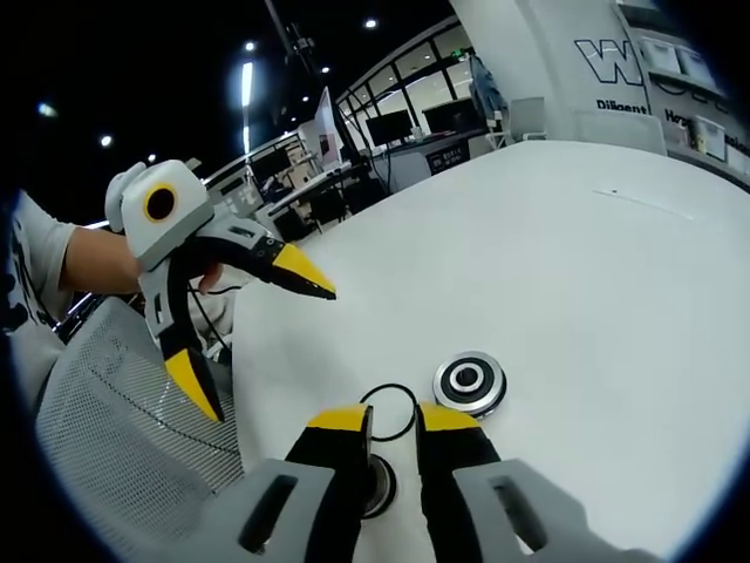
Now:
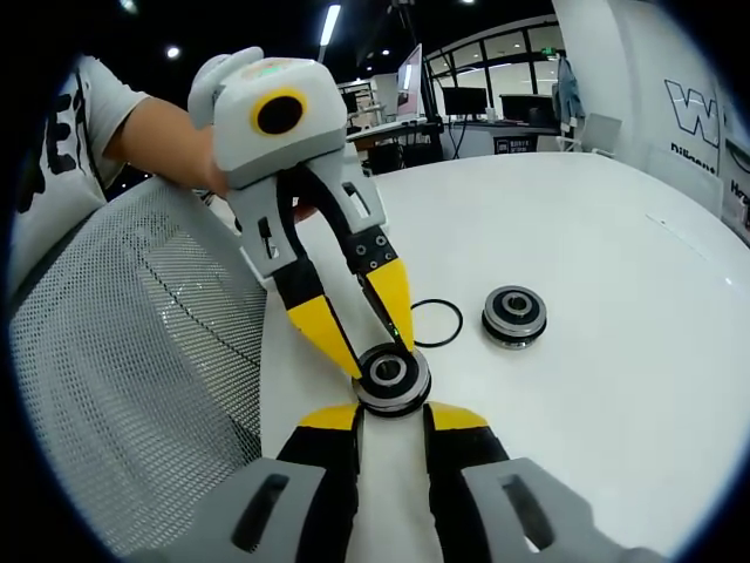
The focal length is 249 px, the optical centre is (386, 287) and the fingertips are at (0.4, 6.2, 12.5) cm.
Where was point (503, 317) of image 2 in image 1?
[455, 397]
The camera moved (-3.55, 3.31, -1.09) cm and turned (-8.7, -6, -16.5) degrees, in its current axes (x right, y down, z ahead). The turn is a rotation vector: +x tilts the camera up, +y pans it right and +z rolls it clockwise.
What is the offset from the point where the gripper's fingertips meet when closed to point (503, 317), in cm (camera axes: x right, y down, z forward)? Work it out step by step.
In image 1: (455, 397)
Lens distortion: too large to triangulate
Depth ≈ 13.9 cm
Right of the camera ≈ 7.1 cm
Down from the camera ≈ 1.8 cm
From the fingertips = (right, down, depth) − fingertips = (7.1, 1.8, 13.9) − (0.4, 6.2, 12.5) = (6.7, -4.4, 1.4) cm
Is that point where the fingertips would close? no
